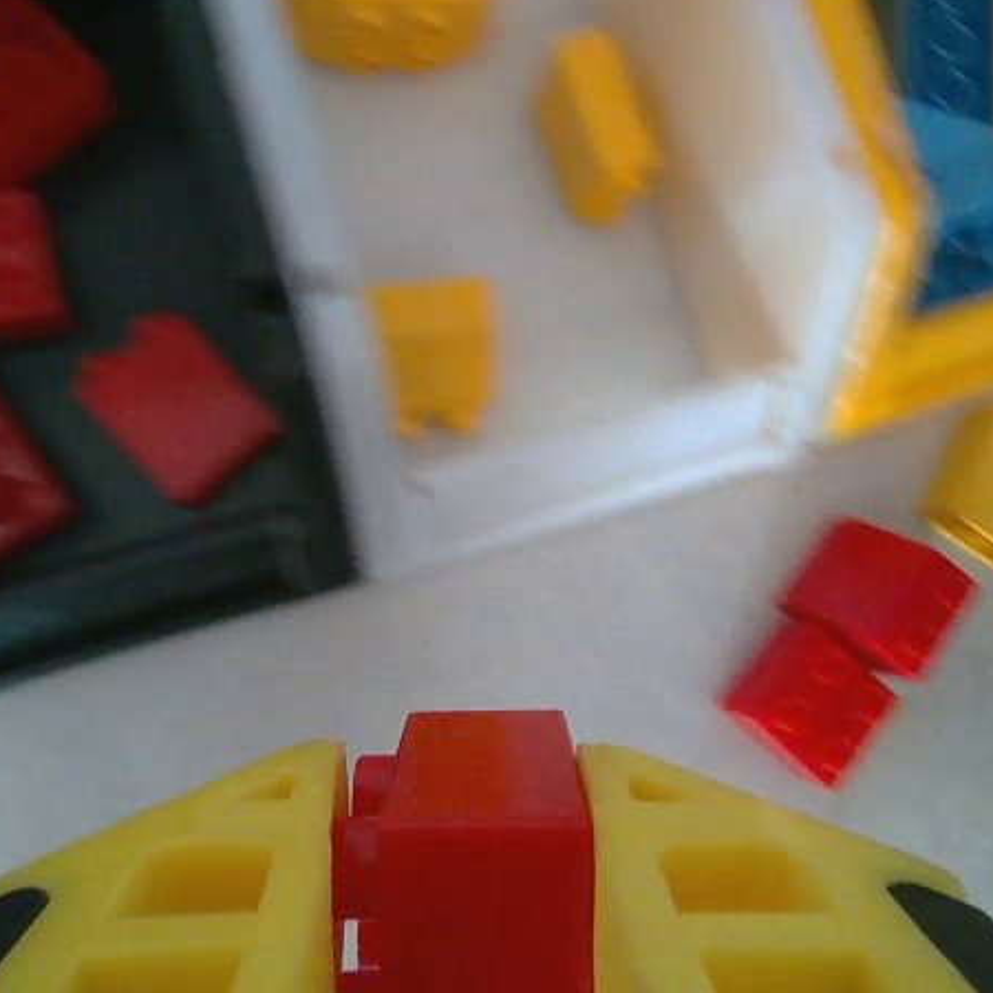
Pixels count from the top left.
> A hand reaching in from which edge of the photo is more likely to knock the black open-top plastic bin at (157, 221), left or right?
left
> If the image were cropped to keep only x < width / 2, would the part of the black open-top plastic bin at (157, 221) be cut out?
no
